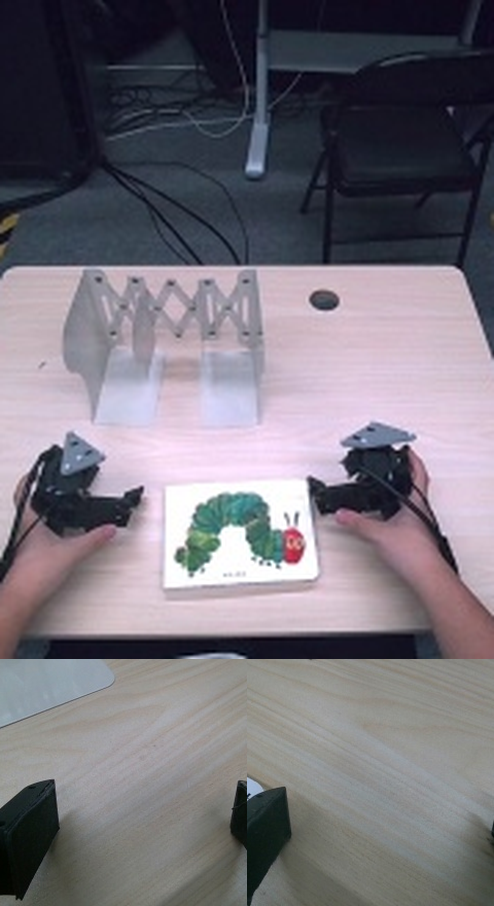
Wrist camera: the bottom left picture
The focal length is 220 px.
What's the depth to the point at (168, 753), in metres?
0.121
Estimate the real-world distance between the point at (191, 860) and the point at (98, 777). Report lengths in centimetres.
5.8
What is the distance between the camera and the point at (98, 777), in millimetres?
114
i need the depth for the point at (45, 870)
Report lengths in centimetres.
9.4
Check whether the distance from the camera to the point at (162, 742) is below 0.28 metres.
yes
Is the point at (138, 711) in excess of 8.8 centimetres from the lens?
yes
